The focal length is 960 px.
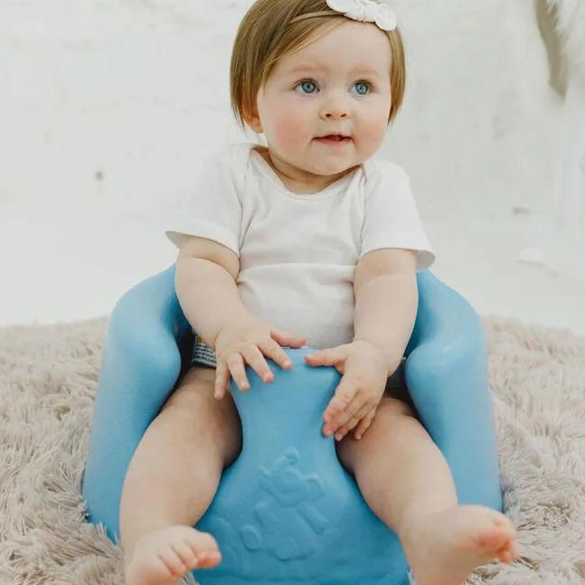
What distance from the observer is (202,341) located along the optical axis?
3.50ft

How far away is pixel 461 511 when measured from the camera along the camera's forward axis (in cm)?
78

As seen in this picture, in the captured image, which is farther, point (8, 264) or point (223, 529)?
point (8, 264)

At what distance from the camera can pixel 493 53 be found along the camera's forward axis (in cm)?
226

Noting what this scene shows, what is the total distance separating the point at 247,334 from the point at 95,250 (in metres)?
1.30

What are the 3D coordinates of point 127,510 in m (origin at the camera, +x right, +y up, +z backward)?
(-0.15, -0.20, -0.87)

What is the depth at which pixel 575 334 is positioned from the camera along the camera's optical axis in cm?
172

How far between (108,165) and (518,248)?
983mm

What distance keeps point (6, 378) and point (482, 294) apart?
1.08 metres

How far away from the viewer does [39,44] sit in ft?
7.28

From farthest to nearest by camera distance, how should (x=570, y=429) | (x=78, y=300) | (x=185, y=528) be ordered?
(x=78, y=300)
(x=570, y=429)
(x=185, y=528)

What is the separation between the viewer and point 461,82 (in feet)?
7.51

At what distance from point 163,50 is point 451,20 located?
2.23 ft

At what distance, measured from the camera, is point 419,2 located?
2.24m

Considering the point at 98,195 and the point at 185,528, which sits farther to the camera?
the point at 98,195

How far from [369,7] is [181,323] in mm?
429

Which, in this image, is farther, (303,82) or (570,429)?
(570,429)

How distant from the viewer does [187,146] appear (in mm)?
2292

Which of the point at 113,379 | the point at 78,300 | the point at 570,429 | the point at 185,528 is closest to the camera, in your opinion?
the point at 185,528

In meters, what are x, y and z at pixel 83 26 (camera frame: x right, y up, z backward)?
(-0.48, 0.62, -2.22)

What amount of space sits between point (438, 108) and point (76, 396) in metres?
1.28

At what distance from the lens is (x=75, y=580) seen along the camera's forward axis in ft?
3.03

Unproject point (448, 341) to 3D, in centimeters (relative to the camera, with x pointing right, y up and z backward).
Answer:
(17, -5, -102)
